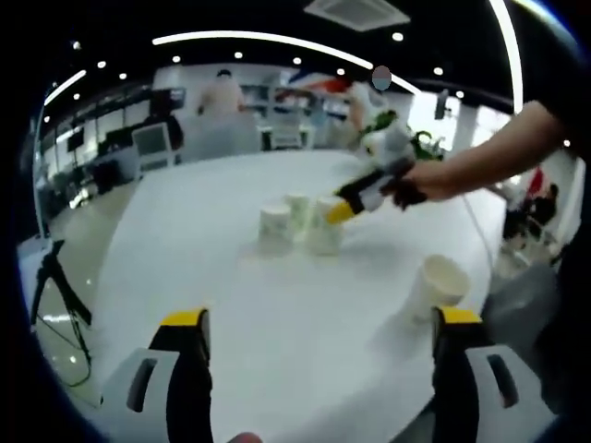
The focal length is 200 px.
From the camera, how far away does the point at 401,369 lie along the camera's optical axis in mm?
182

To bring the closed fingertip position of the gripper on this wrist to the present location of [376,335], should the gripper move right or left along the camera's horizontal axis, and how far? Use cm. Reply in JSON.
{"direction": "right", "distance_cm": 8.3}

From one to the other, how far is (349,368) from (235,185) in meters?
0.610

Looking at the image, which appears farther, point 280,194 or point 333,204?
point 280,194

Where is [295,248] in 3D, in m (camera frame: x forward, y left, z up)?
(0.371, 0.039, -0.041)

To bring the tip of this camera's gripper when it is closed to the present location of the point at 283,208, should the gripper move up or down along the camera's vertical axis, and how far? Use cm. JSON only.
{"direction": "up", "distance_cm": 8.3}

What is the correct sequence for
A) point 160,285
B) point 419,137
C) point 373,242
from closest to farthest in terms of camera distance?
point 160,285, point 373,242, point 419,137

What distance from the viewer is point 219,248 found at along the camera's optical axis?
33.9 cm

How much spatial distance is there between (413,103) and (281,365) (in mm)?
6482

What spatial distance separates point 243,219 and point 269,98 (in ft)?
16.874

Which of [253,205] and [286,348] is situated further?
[253,205]

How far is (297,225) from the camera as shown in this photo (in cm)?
40.5

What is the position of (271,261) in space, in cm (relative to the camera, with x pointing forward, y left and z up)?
(33.2, 7.7, -6.0)

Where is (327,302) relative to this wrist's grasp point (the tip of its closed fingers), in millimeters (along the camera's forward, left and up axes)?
(148, -18, -59)

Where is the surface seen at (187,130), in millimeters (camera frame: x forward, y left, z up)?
(792, 690, 518)

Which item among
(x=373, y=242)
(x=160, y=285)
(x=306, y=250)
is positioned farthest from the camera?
(x=373, y=242)

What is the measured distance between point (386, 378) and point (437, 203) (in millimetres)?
727

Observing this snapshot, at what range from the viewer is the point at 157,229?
355mm

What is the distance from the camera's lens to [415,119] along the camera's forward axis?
4654 millimetres

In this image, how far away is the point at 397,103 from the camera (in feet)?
16.125

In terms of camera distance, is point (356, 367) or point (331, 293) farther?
point (331, 293)

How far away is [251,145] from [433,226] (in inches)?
39.63

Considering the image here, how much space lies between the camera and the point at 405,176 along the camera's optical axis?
0.278 metres

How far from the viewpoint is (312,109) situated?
424.5 centimetres

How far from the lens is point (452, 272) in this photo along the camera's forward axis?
0.205 m

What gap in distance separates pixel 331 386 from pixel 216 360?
13.6 centimetres

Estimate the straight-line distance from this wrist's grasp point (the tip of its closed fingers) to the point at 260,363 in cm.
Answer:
13.6
